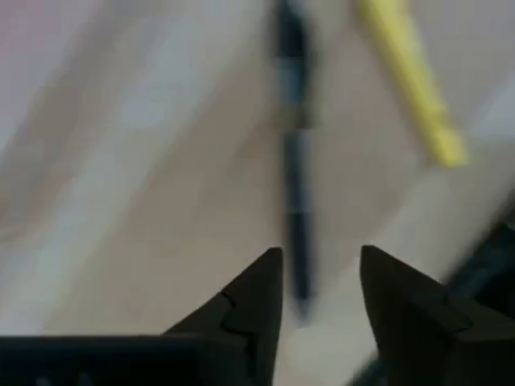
From the camera's view, which way should the yellow highlighter at column 407, row 86 not be slid if it is meant to get closer to the black pen at column 295, row 216 sideways: right or left?
=> right
If the black pen at column 295, row 216 were stacked directly on top of the yellow highlighter at column 407, row 86, which way would the black pen at column 295, row 216 have to shift sideways in the image: left or right?
=> right
Cropping away the lower part of the picture bit by bit, which of the black pen at column 295, row 216 or the yellow highlighter at column 407, row 86 is the last to remain?
=> the yellow highlighter
If the gripper ignored the item closer to the image's top edge, which of the yellow highlighter at column 407, row 86 or the black pen at column 295, row 216 would it pick?
=> the black pen
